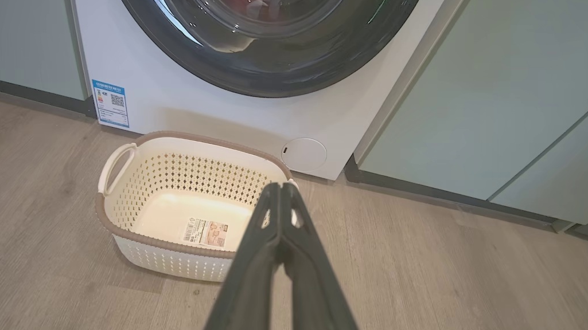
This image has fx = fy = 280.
### Going by depth from the camera, is the spot at pixel (446, 247) the nearer one relative to the spot at pixel (269, 35)?
no

### Estimate how far from the lens the spot at pixel (497, 281) is. No need to be exact. Say it as you would aloud.
seven hundred nineteen millimetres

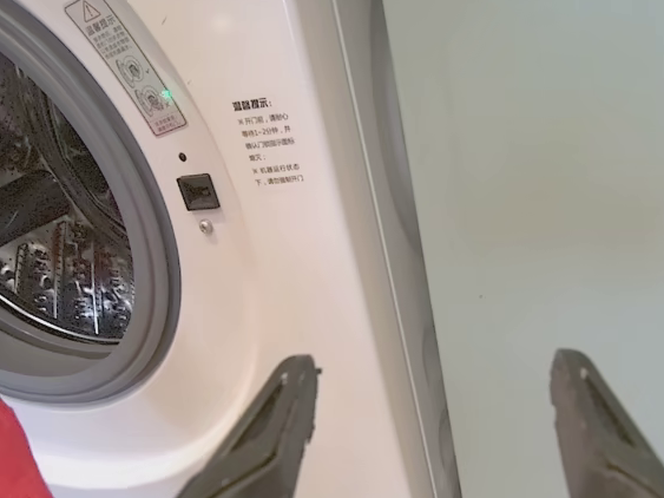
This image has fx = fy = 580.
### Going by depth from the camera, is the spot at pixel (425, 413) the nearer one relative to the spot at pixel (661, 27)?
no

### Estimate how far from the lens the spot at pixel (645, 378) is. No need to be exact. Say it as you would aloud.
three hundred twenty-three millimetres

